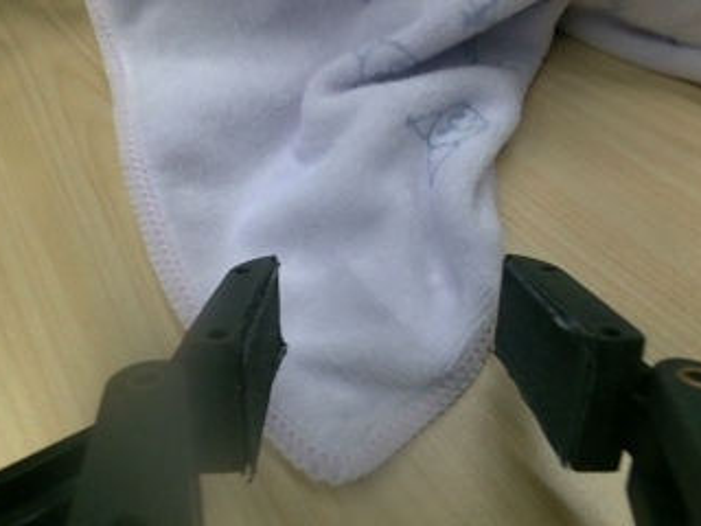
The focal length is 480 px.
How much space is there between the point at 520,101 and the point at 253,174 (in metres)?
0.092

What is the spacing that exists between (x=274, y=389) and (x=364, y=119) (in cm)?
8.7

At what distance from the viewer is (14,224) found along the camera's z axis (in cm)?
16.0

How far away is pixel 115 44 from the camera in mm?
194

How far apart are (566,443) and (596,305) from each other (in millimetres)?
22

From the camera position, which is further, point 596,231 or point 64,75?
point 64,75

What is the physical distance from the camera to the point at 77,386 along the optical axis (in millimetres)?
129

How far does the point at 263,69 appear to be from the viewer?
0.566 ft

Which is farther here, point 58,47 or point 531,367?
point 58,47

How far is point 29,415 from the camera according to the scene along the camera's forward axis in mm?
126

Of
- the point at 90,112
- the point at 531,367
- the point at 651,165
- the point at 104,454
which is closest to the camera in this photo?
the point at 104,454

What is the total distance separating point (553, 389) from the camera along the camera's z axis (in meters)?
0.078

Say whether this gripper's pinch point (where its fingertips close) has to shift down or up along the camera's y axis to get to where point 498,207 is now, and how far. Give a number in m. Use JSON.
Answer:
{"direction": "up", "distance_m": 0.024}

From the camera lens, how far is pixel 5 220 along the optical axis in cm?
16.2

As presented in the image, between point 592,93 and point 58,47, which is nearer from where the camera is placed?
point 592,93

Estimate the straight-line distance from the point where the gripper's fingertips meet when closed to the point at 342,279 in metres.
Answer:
0.026

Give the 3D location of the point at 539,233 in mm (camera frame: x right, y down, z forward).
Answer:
(56, -9, 141)

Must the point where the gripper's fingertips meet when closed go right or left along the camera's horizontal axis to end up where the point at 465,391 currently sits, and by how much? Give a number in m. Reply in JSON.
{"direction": "right", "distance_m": 0.021}

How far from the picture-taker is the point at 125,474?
5.1 cm

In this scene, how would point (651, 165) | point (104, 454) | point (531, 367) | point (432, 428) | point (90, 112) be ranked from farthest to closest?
point (90, 112), point (651, 165), point (432, 428), point (531, 367), point (104, 454)

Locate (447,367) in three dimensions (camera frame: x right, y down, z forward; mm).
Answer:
(25, 26, 121)

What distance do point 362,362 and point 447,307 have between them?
26 millimetres

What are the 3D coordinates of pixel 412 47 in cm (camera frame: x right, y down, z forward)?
(2.1, -7.1, 15.6)

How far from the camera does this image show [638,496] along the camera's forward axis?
0.218 feet

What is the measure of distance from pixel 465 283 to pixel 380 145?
0.052 m

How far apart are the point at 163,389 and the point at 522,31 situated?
0.164 metres

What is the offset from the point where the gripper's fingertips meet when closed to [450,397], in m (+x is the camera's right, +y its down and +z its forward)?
(0.017, 0.028, 0.008)
